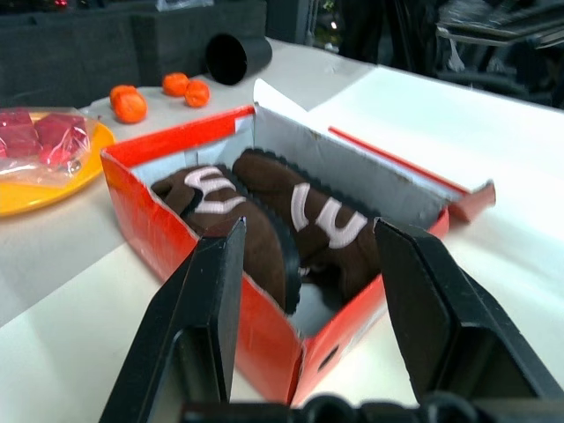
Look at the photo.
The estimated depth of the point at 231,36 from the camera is 57.1 centimetres.
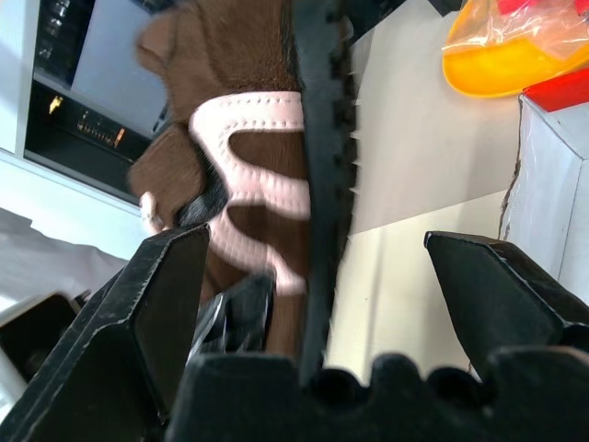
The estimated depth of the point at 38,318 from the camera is 15.3 centimetres.
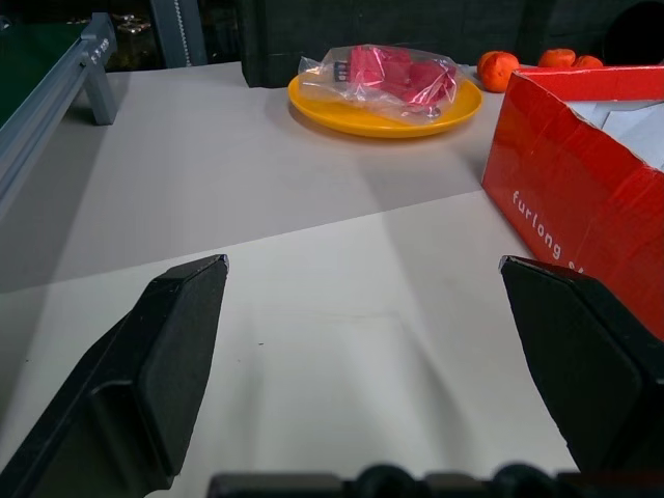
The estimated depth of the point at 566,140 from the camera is 21.0 centimetres.
